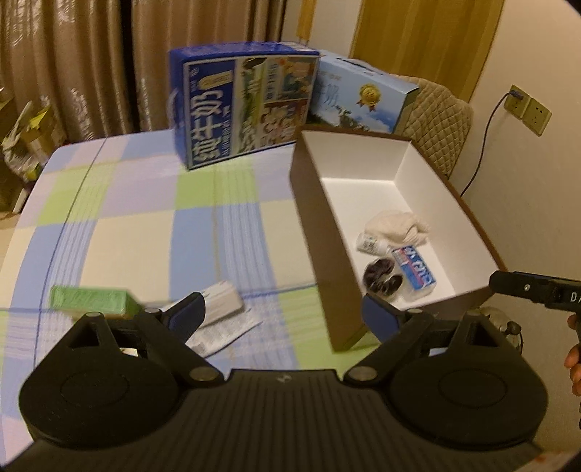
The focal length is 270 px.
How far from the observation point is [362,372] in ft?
0.20

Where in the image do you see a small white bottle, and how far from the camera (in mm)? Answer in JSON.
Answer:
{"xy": [370, 243], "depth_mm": 413}

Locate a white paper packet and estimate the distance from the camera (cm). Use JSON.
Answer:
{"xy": [218, 309], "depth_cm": 30.5}

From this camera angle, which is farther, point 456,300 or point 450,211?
point 450,211

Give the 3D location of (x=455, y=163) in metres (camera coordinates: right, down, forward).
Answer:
(0.639, -0.253, 0.847)

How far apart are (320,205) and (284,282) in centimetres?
11.8

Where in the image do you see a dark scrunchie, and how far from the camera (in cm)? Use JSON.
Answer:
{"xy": [381, 278], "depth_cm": 36.1}

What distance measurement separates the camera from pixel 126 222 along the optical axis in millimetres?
398

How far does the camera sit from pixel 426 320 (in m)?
0.09

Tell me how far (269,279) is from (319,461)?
1.122 ft

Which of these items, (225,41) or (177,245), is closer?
(177,245)

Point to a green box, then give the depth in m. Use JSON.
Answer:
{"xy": [91, 300], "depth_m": 0.252}

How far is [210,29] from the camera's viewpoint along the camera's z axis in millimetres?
1080

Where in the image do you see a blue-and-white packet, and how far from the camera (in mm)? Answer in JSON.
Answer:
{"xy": [416, 267], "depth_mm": 379}

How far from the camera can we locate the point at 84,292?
0.829ft

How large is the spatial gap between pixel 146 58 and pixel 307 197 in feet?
4.28

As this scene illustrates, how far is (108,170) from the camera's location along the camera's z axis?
18.55 inches

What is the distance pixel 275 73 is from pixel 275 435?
52.2 cm

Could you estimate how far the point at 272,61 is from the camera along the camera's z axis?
1.385ft

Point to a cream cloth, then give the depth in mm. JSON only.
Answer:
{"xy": [396, 225], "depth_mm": 420}

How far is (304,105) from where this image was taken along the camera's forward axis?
1.789 feet

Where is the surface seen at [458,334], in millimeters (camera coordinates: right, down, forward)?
(56, 34, 70)

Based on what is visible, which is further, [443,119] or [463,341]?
[443,119]
